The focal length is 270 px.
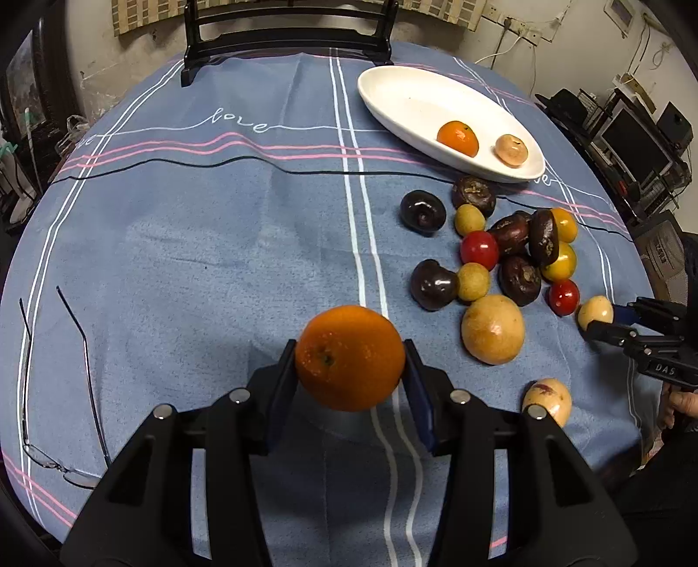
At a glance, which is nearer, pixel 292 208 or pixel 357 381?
pixel 357 381

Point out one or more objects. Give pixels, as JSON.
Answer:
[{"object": "dark chair", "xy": [287, 26]}]

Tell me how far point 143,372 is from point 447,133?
31.3cm

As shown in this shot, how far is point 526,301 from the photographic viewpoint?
0.573ft

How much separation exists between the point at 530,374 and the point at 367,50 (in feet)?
1.781

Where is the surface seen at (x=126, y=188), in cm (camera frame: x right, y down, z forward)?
(-20.2, -8.1, 17.1)

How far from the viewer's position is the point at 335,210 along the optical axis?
0.197 metres

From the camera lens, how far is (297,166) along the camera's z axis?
212 millimetres

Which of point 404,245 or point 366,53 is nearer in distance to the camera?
point 404,245

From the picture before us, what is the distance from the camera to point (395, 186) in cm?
21.9

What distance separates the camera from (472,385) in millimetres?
147

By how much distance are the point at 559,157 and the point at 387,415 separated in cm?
48.2

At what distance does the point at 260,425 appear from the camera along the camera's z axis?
2.64 inches

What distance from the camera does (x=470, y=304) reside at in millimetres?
176

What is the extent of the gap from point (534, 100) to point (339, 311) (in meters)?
1.602

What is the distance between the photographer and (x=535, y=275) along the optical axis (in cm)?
17.7

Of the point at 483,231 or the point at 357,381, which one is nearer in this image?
the point at 357,381

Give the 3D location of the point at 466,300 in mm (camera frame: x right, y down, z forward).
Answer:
(78, 15, 166)
